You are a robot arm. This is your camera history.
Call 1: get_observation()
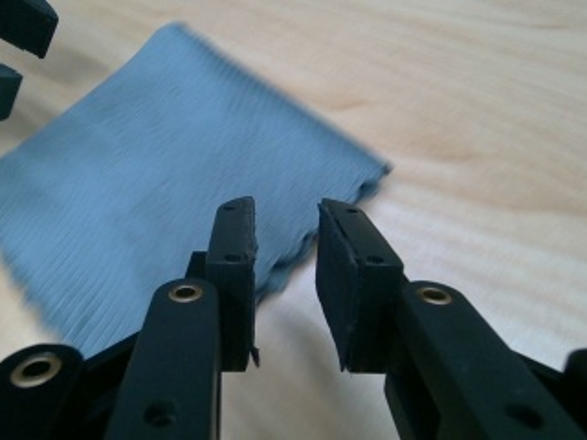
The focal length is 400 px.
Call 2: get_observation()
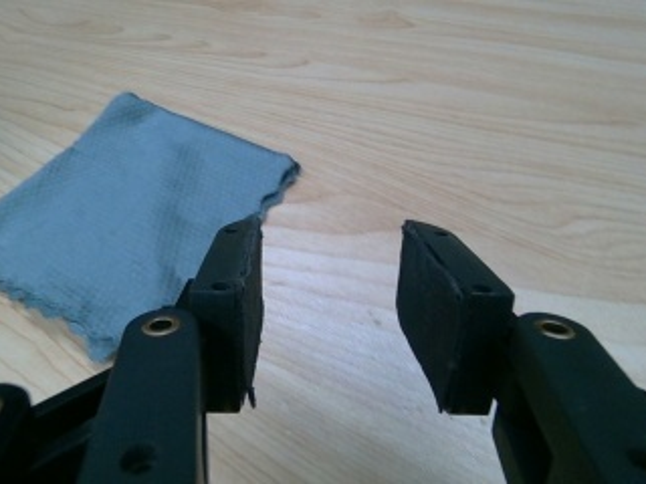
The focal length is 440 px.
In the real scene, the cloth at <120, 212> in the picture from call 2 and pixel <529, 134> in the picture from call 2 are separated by 20.1 cm, point to point.
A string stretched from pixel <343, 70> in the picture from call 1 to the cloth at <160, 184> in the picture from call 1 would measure 10.2 cm.
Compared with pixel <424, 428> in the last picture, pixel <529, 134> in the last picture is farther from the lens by 8.0 cm.
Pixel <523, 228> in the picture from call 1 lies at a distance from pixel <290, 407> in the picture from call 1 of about 9.8 cm.
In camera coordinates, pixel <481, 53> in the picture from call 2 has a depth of 26.6 cm.
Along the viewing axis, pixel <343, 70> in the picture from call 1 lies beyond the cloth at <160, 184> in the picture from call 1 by 3.7 cm.
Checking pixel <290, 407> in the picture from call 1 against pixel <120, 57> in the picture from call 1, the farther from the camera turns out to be pixel <120, 57> in the picture from call 1.
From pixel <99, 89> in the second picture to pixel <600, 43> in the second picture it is 30.9 cm.
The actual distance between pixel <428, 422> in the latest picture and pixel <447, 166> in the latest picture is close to 11.8 cm.
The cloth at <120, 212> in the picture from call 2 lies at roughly 20.3 cm from the camera.
